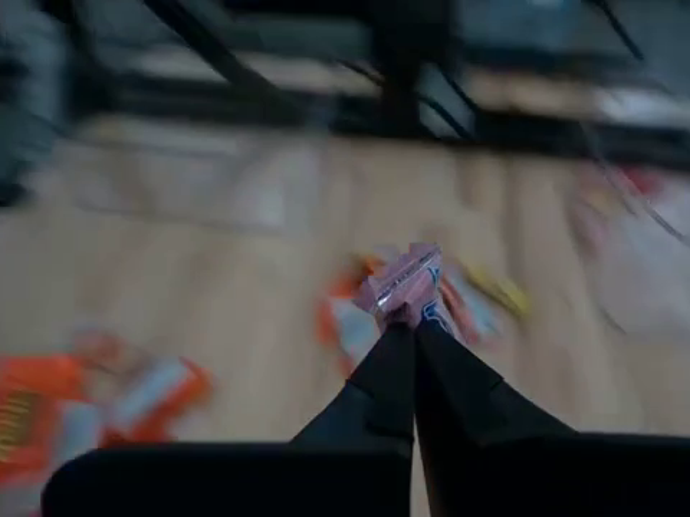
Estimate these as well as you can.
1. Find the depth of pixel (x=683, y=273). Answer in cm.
40.5cm
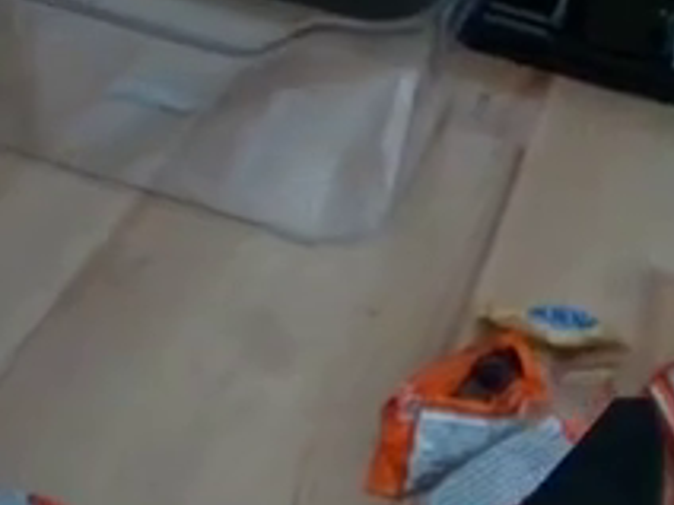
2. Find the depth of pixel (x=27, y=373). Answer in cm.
36.9cm
